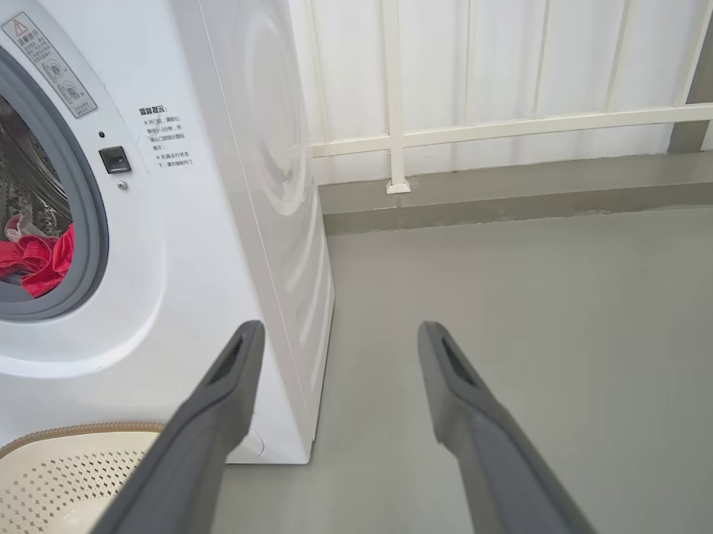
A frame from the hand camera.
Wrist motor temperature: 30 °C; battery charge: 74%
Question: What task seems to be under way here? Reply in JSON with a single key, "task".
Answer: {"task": "doing laundry"}

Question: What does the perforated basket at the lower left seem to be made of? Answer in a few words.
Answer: Cream-coloured plastic

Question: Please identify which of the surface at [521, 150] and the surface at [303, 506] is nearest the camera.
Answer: The surface at [303, 506], I think.

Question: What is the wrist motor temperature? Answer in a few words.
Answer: 30 °C

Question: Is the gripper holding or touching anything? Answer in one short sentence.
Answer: No, the gripper is open and empty.

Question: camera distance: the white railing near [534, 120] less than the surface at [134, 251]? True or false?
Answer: false

